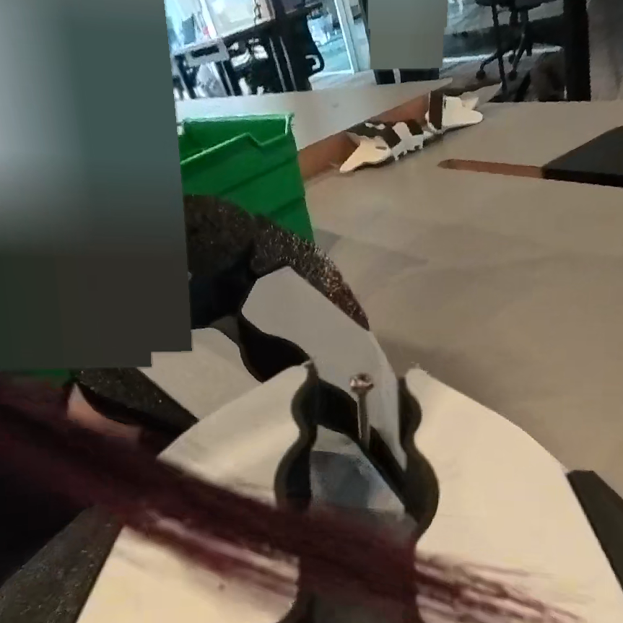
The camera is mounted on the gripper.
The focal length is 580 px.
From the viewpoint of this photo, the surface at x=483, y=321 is 314 millimeters away.
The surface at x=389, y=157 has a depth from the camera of 640 millimeters.
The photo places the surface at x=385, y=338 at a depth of 331 millimeters.
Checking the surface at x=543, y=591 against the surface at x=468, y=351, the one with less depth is the surface at x=543, y=591.
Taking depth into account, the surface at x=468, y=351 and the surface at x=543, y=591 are 231 millimeters apart.
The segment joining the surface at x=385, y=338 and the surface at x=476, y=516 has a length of 253 millimeters.
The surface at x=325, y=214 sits 566 millimeters from the camera.
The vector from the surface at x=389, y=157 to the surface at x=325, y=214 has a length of 123 millimeters.
